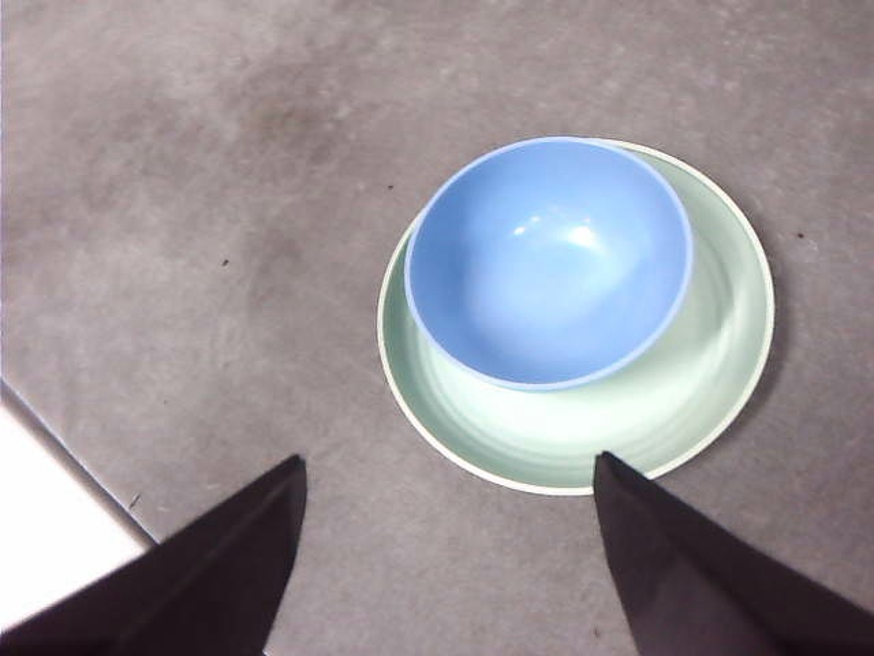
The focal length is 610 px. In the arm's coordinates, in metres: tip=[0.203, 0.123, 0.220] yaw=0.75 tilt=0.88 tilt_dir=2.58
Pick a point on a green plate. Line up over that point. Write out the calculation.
Green plate: at (665, 406)
Going straight down, the gripper lands at: (565, 571)
Offset right in the image ≈ 0.055 m
Offset up in the image ≈ 0.076 m
Image right, in the arm's axes = (cos(yaw), sin(yaw)) = (cos(0.75), sin(0.75)) = (0.732, 0.682)
Image up, in the arm's axes = (-sin(yaw), cos(yaw)) = (-0.682, 0.732)
Move = offset right · image right + offset up · image up = 0.055 · (0.732, 0.682) + 0.076 · (-0.682, 0.732) = (-0.012, 0.093) m
New position = tip + move = (0.203, 0.123) + (-0.012, 0.093) = (0.191, 0.216) m
Distance to move = √((-0.012)² + 0.093²) = 0.094 m
Lined up to begin with (within 0.02 m)? 0.094 ≥ 0.02, so no
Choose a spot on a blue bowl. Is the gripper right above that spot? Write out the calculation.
Blue bowl: at (548, 267)
Going straight down, the gripper lands at: (565, 571)
Offset right in the image ≈ 0.003 m
Offset up in the image ≈ 0.163 m
Image right, in the arm's axes = (cos(yaw), sin(yaw)) = (cos(0.75), sin(0.75)) = (0.732, 0.682)
Image up, in the arm's axes = (-sin(yaw), cos(yaw)) = (-0.682, 0.732)
Move = offset right · image right + offset up · image up = 0.003 · (0.732, 0.682) + 0.163 · (-0.682, 0.732) = (-0.109, 0.121) m
New position = tip + move = (0.203, 0.123) + (-0.109, 0.121) = (0.094, 0.244) m
Distance to move = √((-0.109)² + 0.121²) = 0.163 m
Lined up (within 0.02 m)? 0.163 ≥ 0.02, so no
